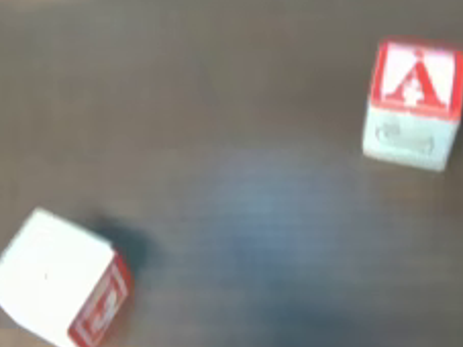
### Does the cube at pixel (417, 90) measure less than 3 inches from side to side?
yes

